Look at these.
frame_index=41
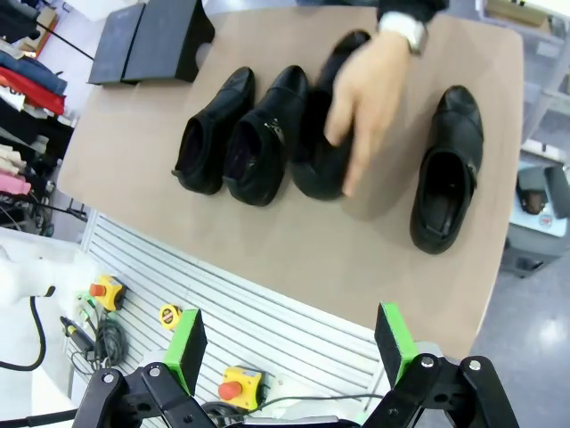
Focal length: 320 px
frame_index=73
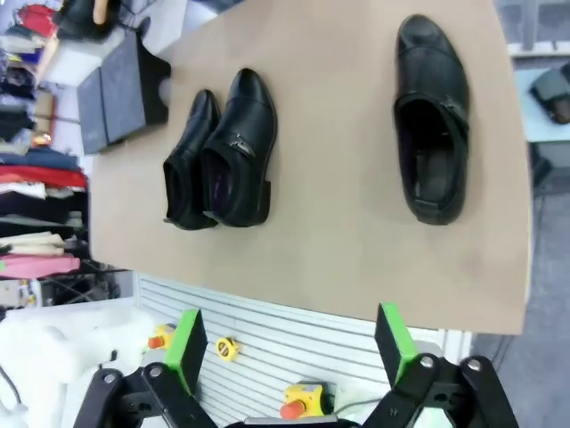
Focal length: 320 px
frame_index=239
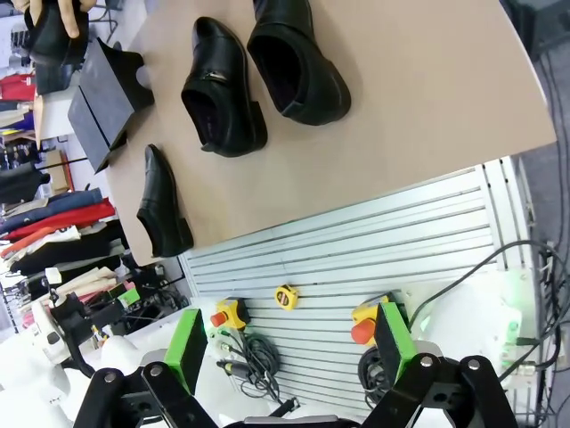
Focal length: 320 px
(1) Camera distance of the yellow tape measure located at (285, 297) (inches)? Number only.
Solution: 30.3
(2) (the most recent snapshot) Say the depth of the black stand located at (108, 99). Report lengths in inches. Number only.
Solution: 28.0
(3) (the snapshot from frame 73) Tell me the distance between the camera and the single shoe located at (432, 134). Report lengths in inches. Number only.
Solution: 12.6
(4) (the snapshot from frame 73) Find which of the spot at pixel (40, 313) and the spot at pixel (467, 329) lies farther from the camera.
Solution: spot at pixel (40, 313)
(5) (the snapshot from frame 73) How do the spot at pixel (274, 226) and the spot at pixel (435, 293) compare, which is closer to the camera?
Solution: spot at pixel (435, 293)
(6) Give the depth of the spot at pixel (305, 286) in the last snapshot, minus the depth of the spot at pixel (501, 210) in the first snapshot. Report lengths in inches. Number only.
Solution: 13.2
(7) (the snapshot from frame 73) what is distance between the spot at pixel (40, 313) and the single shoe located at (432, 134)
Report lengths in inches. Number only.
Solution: 87.4
